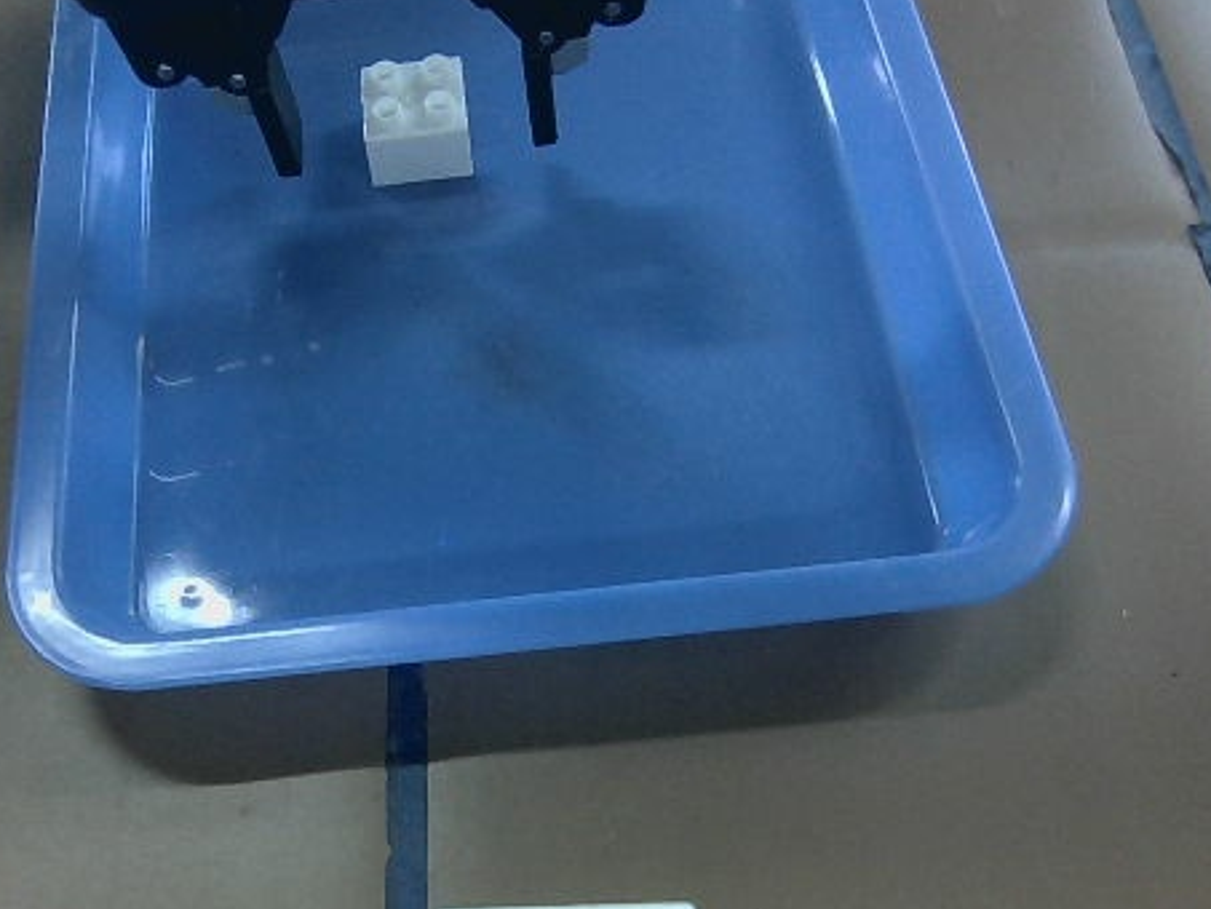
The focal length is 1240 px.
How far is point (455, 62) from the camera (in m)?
0.387
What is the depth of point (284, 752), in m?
0.315
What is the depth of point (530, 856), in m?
0.299
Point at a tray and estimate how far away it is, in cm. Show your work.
Location: (680, 372)
Edges: (29, 349), (1004, 266)
Size in the image = √((1004 − 29)² + (349 − 266)²) = 979 px
Real size ≈ 26.3 cm
Depth = focal length × real size / size in the image = 1240 × 26.3 / 979 = 33.3 cm
